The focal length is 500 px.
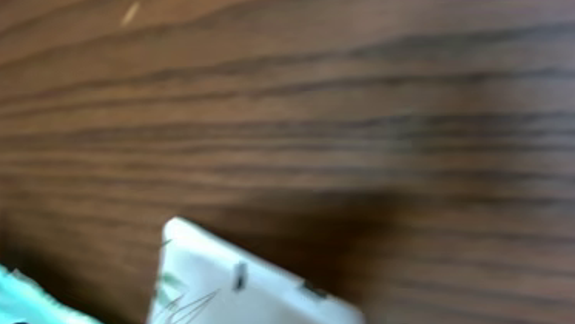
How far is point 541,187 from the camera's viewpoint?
0.437ft

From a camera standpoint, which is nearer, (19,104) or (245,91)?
(245,91)

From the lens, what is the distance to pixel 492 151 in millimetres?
136

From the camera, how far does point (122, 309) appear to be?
0.174m

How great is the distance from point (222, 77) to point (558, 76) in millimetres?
89

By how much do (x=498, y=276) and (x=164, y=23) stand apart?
12.4 centimetres

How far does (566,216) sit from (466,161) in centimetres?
2.6

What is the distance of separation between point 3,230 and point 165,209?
0.263ft

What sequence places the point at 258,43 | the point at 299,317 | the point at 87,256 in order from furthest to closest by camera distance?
the point at 87,256
the point at 258,43
the point at 299,317

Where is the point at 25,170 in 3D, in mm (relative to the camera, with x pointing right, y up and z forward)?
(-104, -3, 186)

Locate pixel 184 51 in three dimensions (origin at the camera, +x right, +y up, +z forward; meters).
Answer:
(-0.034, 0.036, 0.162)

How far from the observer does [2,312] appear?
0.515 ft

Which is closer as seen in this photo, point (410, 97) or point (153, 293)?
point (410, 97)

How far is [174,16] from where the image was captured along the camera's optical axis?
0.532ft

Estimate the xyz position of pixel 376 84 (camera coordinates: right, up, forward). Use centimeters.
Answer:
(2.4, 2.1, 14.4)

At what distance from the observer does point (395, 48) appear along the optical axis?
0.142 meters

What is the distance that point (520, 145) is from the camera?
134mm

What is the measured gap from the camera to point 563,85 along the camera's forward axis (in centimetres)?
13.1

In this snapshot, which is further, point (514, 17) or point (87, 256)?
point (87, 256)

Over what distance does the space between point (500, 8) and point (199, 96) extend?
87 mm

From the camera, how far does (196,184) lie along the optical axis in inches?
6.40

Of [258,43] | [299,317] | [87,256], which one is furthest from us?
[87,256]

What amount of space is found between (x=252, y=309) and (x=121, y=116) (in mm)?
83
